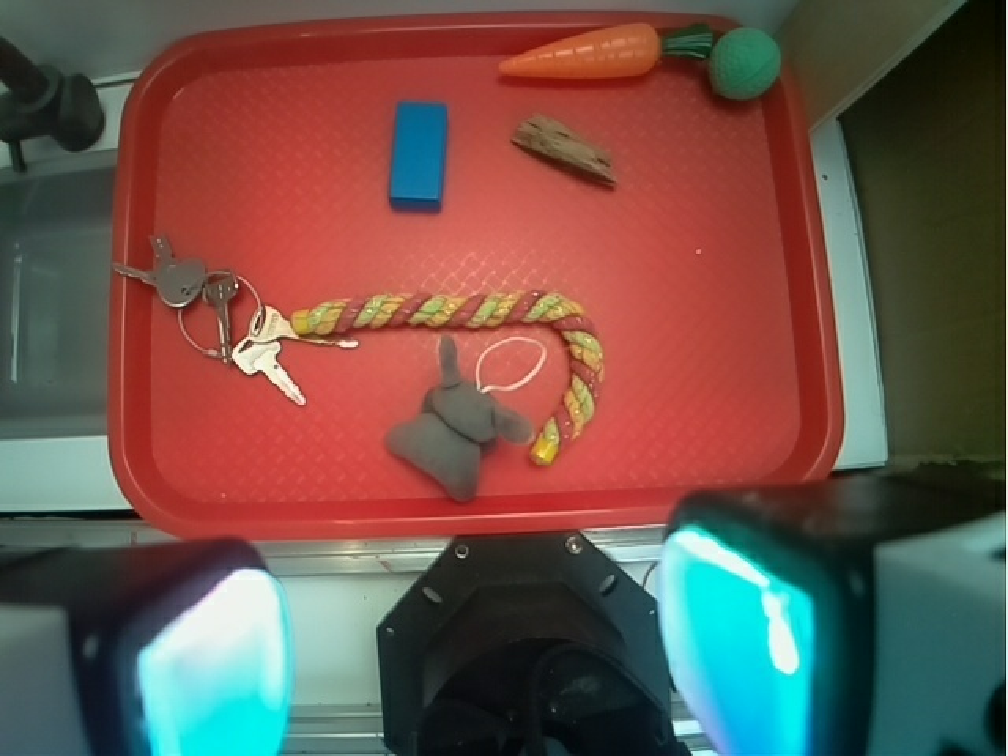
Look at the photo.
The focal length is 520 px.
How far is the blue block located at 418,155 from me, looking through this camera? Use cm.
28.9 cm
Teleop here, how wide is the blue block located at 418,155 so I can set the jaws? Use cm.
3.1 cm
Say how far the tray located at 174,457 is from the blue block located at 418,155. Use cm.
21.7 cm
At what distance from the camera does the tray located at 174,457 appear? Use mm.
282 mm
